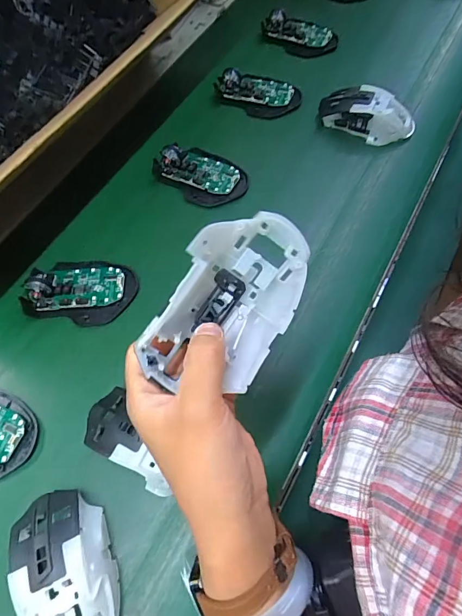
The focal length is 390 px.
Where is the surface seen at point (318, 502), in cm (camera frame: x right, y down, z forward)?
(5.1, 11.3, 22.8)

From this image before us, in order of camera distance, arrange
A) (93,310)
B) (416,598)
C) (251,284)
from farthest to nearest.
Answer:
1. (93,310)
2. (251,284)
3. (416,598)

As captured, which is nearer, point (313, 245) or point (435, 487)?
point (435, 487)

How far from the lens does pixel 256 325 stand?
9.36 inches

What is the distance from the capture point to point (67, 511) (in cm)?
30.4

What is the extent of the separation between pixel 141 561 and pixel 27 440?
0.141m

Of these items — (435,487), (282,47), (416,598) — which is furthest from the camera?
(282,47)

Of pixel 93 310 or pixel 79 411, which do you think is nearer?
pixel 79 411

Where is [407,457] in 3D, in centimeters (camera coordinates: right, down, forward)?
(8.9, 7.5, 19.8)

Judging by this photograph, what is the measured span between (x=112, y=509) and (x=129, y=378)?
0.157 meters

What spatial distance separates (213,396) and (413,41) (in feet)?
2.101

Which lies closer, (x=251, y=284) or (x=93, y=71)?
(x=251, y=284)

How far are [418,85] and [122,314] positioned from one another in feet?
1.639

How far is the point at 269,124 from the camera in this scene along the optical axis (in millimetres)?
512

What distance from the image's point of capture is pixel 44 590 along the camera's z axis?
268 millimetres

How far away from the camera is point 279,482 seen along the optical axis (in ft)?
1.083

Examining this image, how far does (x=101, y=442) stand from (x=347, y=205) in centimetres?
35.5

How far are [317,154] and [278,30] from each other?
25.6 centimetres

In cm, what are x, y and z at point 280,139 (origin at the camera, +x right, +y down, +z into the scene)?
(6.3, -21.2, 49.4)

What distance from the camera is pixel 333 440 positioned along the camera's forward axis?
25.5 centimetres

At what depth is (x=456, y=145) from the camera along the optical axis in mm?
479

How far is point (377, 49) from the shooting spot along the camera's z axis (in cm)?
57.7

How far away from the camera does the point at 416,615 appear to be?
0.147m
